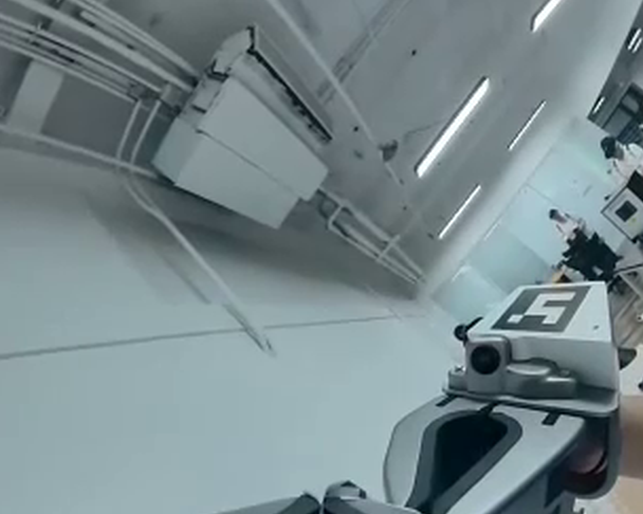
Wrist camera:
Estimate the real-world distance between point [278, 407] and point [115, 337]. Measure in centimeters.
~46.0 centimeters

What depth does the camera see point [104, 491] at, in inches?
~13.3 inches

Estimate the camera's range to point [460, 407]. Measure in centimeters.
~16.5 centimeters

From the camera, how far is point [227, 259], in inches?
~63.8 inches

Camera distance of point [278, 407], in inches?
~31.5 inches

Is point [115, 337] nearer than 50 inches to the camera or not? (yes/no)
yes

